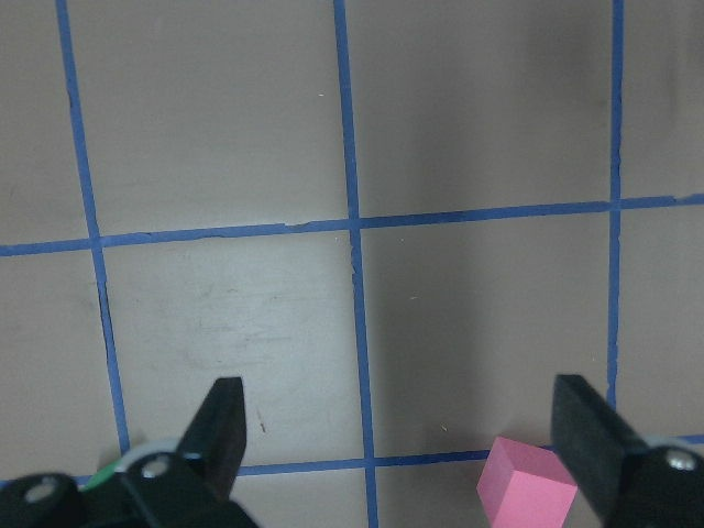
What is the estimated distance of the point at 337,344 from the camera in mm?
490

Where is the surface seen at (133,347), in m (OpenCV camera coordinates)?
(-0.216, 0.081, 0.489)

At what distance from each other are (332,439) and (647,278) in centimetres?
33.6

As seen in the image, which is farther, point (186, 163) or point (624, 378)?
point (624, 378)

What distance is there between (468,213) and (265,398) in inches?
10.26

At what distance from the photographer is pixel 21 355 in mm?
490

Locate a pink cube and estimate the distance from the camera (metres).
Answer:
[527,484], 0.446 metres

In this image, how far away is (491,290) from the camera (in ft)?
1.582

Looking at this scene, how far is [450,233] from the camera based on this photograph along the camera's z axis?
1.554 feet

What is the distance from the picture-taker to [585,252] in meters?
0.477

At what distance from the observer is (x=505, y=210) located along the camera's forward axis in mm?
470

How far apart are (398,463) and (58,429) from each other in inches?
13.20

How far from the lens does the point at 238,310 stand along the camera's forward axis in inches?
19.06

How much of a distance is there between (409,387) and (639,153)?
0.301 meters

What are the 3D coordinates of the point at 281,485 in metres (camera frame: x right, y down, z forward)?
(-0.080, 0.223, 0.513)

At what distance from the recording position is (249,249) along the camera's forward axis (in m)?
0.475
